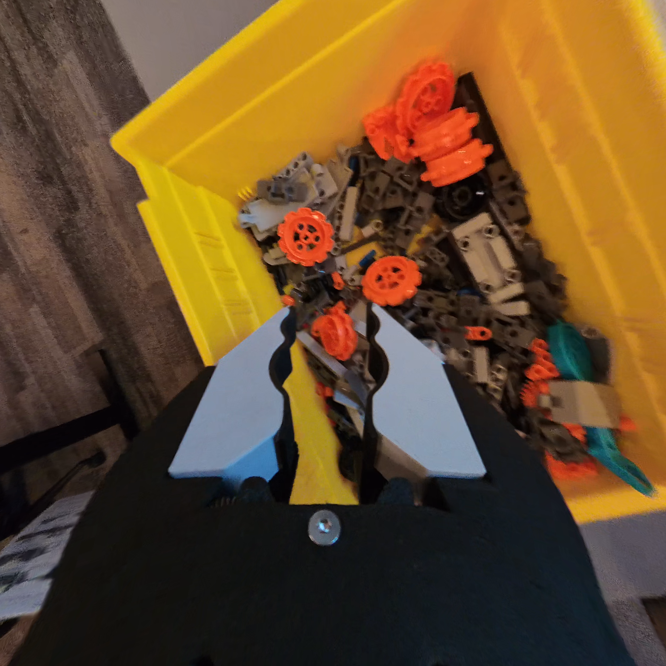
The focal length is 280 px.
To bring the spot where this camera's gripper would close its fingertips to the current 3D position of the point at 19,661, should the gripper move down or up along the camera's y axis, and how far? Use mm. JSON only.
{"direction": "down", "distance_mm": 62}

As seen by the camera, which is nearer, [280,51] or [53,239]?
[280,51]

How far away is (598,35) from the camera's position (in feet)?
0.346

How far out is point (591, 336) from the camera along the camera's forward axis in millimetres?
158

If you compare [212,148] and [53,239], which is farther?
[53,239]

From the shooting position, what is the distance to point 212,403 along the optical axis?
0.080 metres

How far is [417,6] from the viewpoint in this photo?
0.442 ft

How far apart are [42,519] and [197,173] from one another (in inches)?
49.40

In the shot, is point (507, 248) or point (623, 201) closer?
point (623, 201)

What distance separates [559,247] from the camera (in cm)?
16.6

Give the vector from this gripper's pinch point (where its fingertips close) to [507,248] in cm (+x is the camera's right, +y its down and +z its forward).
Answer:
(11.6, -4.1, 3.2)

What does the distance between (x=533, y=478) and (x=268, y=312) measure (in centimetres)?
18.0

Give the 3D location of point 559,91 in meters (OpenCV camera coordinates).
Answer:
(0.104, -0.111, 0.128)

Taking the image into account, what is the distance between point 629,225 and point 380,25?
0.150 m

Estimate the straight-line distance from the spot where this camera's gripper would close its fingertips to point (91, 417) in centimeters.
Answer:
133.7

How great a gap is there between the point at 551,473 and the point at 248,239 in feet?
0.873

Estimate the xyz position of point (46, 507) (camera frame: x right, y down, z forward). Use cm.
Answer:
(-123.5, 75.2, 120.3)

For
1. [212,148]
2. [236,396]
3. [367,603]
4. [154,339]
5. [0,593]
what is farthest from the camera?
[154,339]

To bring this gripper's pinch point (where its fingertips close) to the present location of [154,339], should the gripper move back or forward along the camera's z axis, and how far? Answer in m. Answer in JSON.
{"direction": "forward", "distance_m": 0.989}

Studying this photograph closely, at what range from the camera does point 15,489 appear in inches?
47.80

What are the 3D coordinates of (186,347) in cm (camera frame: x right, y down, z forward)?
(-58.2, 5.6, 111.2)

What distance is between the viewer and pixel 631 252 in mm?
127

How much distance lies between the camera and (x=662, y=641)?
11.52 inches

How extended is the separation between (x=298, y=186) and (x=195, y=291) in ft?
0.356

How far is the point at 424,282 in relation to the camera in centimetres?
20.3

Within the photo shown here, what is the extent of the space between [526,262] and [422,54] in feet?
0.452

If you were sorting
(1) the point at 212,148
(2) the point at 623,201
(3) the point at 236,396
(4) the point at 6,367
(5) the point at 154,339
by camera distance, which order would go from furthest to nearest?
(4) the point at 6,367 > (5) the point at 154,339 > (1) the point at 212,148 > (2) the point at 623,201 > (3) the point at 236,396
